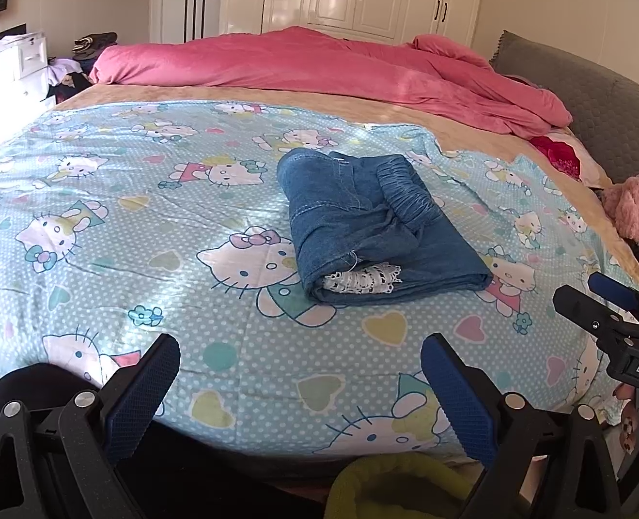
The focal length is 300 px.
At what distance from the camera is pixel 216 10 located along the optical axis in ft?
7.175

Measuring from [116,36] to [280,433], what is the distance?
270.8 centimetres

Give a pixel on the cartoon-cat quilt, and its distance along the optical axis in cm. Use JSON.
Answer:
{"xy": [105, 219], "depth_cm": 25.0}

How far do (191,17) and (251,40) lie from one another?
271.4 cm

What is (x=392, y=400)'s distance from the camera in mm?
191

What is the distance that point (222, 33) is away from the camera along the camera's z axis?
6.647ft

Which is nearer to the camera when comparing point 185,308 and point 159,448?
point 159,448

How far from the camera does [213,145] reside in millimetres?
404

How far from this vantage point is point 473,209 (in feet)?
1.286

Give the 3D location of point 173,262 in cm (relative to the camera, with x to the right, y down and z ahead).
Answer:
(-12.4, 0.3, 23.3)

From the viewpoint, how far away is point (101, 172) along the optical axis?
0.317 meters

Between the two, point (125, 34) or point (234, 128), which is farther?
point (125, 34)

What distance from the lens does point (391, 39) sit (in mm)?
2151

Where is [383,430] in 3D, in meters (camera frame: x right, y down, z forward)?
(0.047, 0.121, 0.184)

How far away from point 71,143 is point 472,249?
0.639 m

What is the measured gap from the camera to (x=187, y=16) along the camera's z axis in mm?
2222

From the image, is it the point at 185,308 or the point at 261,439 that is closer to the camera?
the point at 261,439

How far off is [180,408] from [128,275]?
0.397ft
